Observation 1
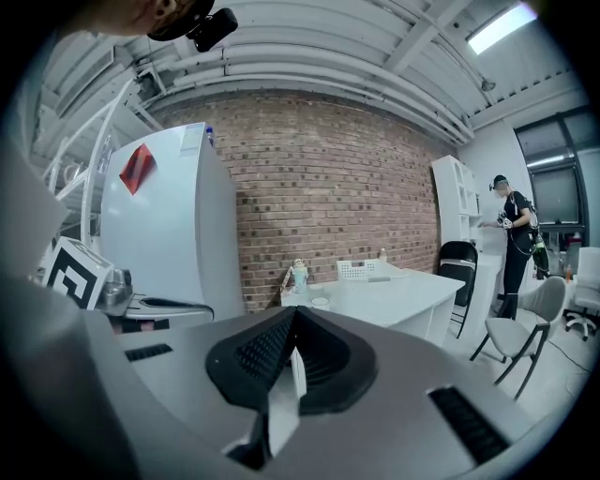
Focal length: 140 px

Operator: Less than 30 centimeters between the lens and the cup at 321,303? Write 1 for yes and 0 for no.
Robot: 0
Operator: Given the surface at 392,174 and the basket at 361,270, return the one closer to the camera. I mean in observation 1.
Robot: The basket at 361,270.
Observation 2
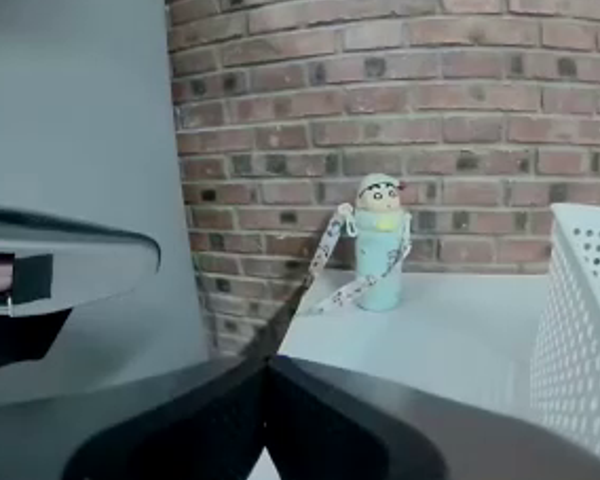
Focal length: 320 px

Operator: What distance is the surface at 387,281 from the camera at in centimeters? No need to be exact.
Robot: About 50 centimeters.
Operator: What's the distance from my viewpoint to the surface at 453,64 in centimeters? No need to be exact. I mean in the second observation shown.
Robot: About 49 centimeters.
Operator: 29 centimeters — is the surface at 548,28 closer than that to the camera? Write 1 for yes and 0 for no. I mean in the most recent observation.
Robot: 0
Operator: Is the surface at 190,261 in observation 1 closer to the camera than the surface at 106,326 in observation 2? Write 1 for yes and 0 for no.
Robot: 1
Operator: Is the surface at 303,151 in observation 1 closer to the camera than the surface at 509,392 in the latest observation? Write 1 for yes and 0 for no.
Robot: 0
